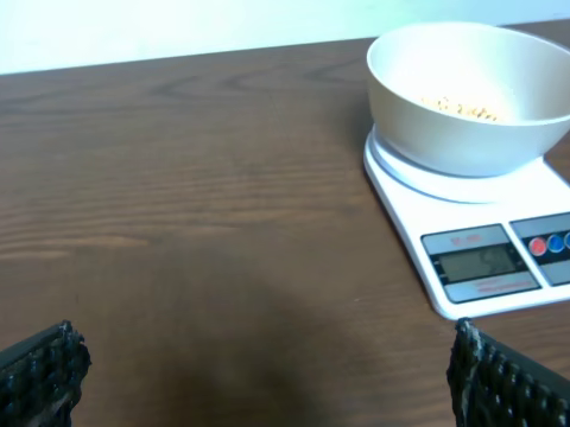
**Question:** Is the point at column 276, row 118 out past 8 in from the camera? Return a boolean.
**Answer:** true

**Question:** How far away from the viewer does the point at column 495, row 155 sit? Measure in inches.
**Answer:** 10.8 in

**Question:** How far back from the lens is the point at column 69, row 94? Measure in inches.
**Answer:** 18.7 in

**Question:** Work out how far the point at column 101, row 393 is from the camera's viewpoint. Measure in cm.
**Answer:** 22.6 cm

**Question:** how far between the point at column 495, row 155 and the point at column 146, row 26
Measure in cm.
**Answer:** 46.5 cm

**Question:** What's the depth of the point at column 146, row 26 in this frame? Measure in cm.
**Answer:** 51.5 cm

